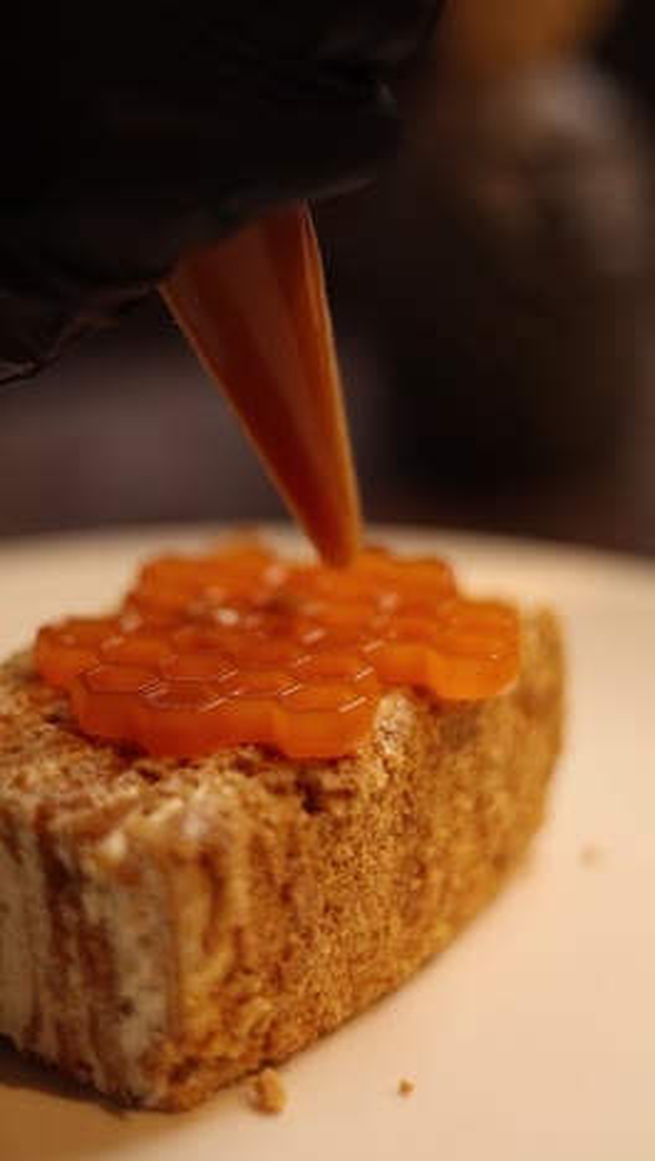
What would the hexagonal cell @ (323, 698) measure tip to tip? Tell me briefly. It's 1.1 cm long.
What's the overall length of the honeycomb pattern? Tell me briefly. Roughly 6.3 cm at its longest.
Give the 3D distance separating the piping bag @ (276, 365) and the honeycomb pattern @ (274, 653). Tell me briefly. Around 5.3 cm.
